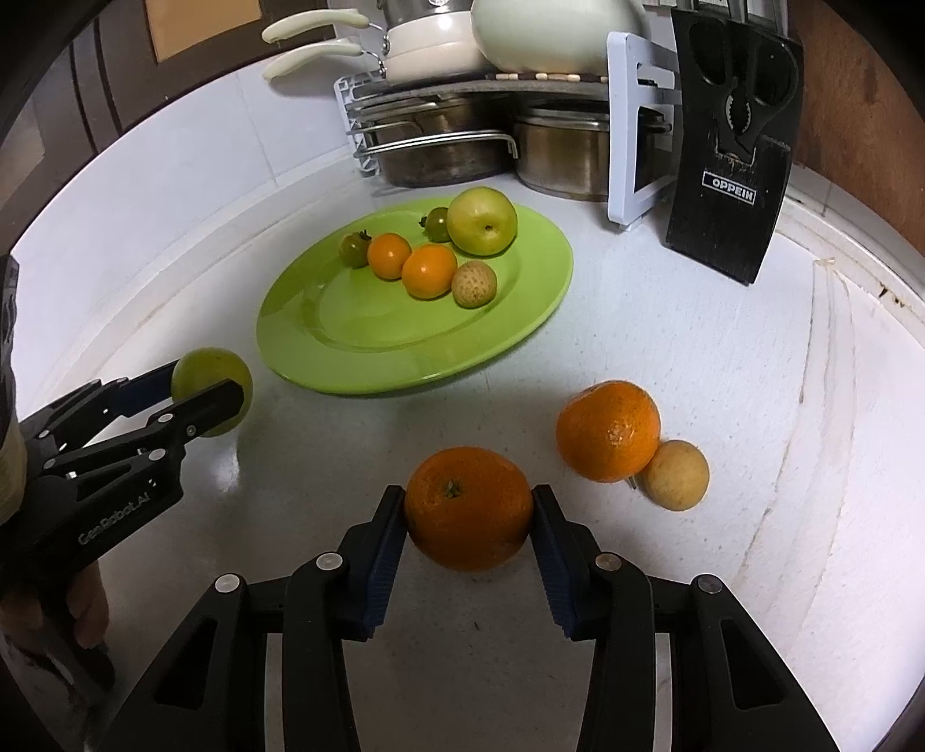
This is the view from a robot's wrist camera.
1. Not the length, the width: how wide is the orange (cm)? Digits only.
4
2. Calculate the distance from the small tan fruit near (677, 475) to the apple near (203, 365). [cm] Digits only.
22
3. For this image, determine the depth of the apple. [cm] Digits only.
14
